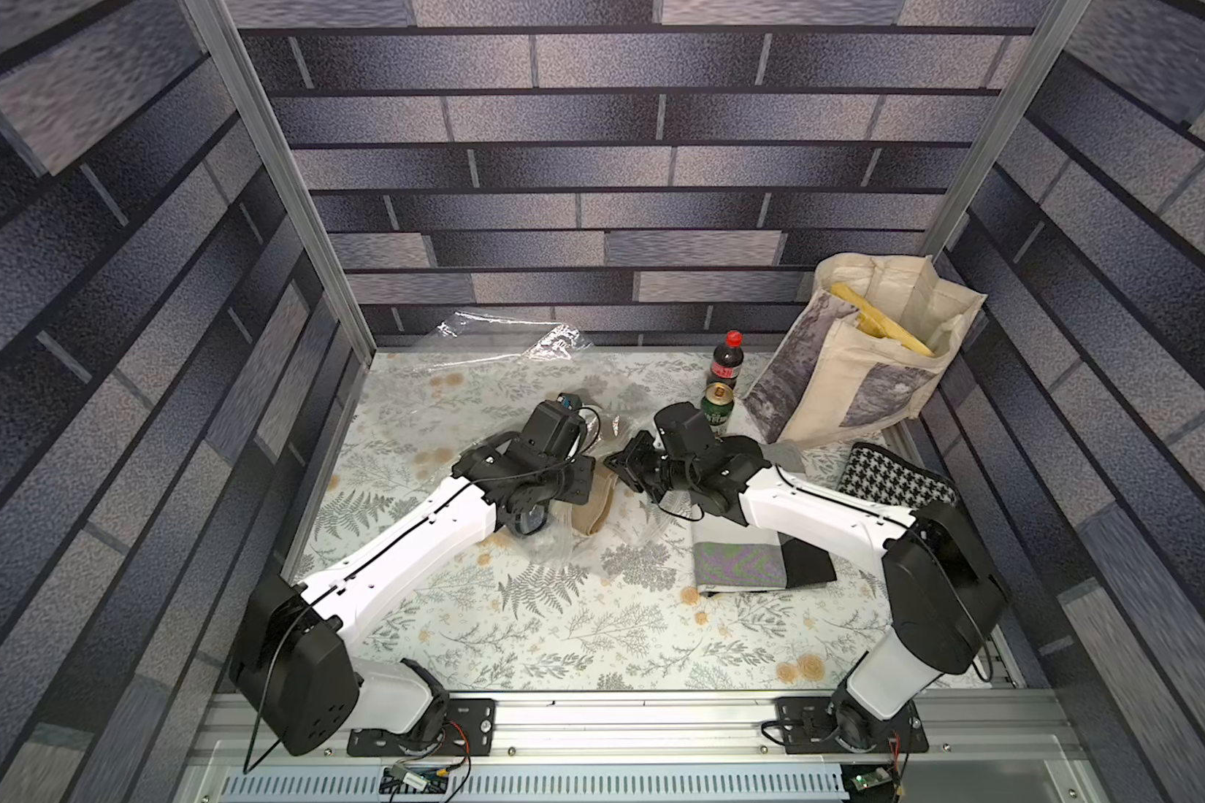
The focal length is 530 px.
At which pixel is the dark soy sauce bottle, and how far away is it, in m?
(727, 364), 1.077 m
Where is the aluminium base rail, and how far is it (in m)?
(1005, 764), 0.763 m
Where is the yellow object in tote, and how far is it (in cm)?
(867, 318), 93.3 cm
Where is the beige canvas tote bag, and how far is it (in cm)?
(879, 331), 92.0 cm
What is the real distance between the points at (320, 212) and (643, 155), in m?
0.612
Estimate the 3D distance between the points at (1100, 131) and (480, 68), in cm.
87.2
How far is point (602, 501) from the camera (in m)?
0.835
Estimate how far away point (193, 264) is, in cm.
73.2
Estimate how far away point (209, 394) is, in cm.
76.3
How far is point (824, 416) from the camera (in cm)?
97.8
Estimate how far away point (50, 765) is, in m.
0.543
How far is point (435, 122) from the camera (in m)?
0.880
